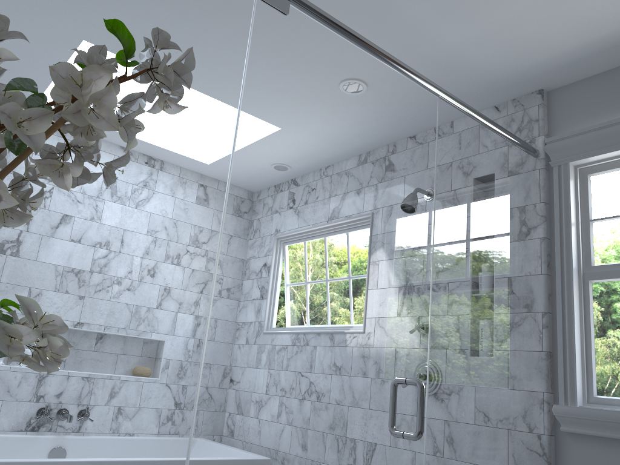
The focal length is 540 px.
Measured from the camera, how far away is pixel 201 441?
4.73m

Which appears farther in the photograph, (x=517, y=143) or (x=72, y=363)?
(x=72, y=363)

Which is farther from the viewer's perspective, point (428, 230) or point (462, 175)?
point (462, 175)

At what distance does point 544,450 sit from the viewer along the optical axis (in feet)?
6.92

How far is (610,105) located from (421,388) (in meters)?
1.53

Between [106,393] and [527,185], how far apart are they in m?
4.76

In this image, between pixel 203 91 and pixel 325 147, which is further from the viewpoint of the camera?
pixel 325 147

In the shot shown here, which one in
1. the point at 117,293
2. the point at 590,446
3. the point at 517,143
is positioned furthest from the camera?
the point at 117,293

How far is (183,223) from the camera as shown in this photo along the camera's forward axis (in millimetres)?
5899

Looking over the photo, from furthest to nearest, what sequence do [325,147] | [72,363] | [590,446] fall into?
[325,147] > [72,363] > [590,446]

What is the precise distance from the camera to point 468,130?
6.16 m

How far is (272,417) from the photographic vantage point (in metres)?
4.69

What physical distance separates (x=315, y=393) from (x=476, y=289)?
1.82 meters

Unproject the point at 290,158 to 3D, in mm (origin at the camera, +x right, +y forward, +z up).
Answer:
(-218, 6127, 839)

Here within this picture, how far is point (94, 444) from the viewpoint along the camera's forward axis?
14.5ft

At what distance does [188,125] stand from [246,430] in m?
3.48

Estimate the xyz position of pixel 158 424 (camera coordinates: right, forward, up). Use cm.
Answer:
(-134, 473, -169)

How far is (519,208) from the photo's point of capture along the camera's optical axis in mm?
5733

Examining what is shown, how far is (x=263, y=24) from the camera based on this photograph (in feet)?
18.1

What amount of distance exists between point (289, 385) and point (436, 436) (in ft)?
4.38

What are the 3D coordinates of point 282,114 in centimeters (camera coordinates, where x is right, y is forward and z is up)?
(-30, 582, 128)

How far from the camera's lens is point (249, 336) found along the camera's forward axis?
5393 mm

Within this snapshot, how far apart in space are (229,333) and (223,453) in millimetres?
1303
